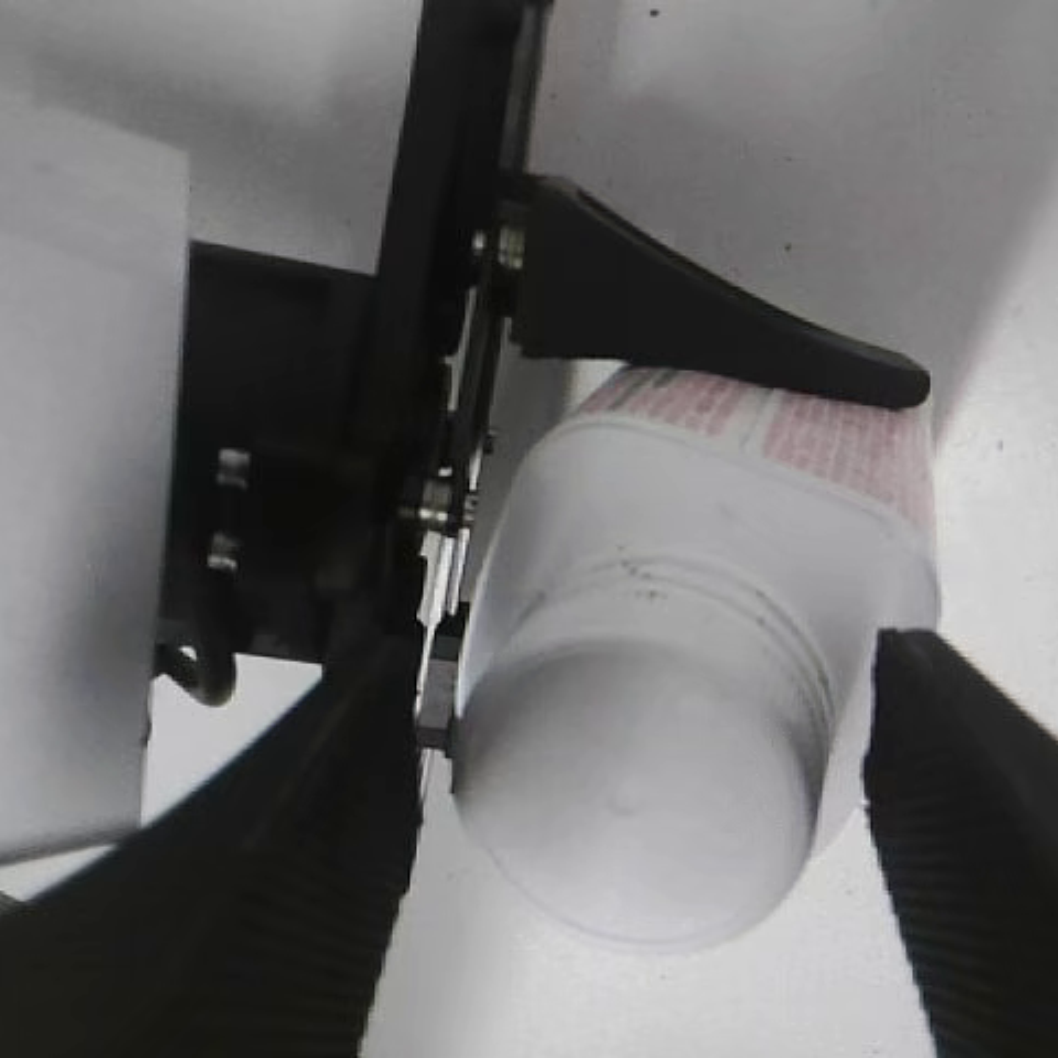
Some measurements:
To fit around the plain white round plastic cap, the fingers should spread four centimetres.
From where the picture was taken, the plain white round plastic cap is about eleven centimetres away.
